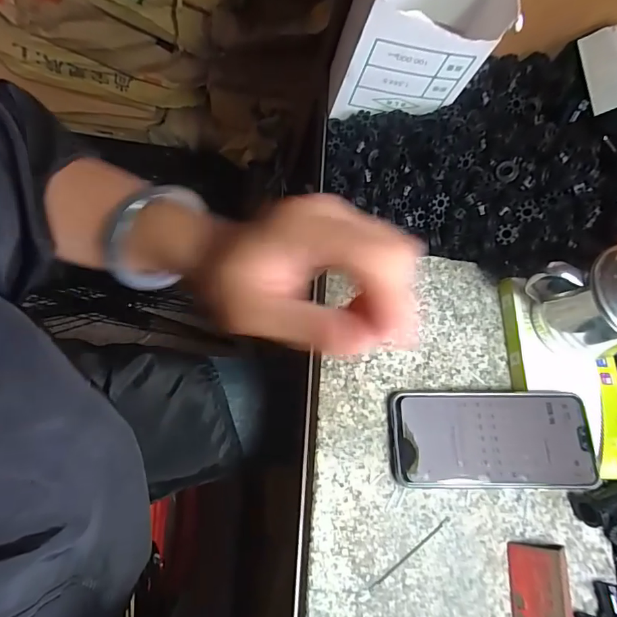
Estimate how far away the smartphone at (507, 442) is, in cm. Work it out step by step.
Edges: (389, 440), (592, 442)
True span across the line of sight ≈ 16.6 cm
Span in pixels = √((592 - 389)² + (442 - 440)²) = 203 px
Focal length ≈ 440 px
Depth = focal length · true span / span in pixels = 440 · 16.6 / 203 = 36.0 cm
